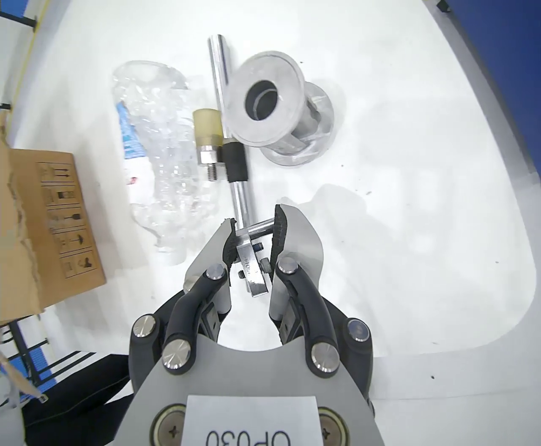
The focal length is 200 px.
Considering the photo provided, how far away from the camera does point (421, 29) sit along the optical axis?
0.356ft

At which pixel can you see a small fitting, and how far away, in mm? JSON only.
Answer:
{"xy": [206, 139], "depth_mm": 173}

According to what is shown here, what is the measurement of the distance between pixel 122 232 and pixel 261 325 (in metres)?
0.24

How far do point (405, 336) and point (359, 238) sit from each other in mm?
80

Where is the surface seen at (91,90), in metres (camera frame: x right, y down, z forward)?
(-0.244, -0.184, 0.273)

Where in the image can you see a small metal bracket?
(251, 270)

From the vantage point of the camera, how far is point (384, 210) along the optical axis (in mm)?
135

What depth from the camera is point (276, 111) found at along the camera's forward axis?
9.4cm

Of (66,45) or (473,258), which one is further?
(66,45)

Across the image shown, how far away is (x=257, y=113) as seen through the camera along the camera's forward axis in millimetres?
103

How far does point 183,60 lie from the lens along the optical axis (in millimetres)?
191

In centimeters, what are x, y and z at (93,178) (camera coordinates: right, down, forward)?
(-26.0, -6.1, 30.4)

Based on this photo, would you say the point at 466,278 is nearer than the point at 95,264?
Yes

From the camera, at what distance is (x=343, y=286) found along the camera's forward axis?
155 millimetres

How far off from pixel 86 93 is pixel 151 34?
0.16m

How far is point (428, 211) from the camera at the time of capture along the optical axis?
0.12 m

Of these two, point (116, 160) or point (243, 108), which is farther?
point (116, 160)

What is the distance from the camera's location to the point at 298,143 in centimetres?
12.7

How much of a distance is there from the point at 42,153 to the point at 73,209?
0.318ft
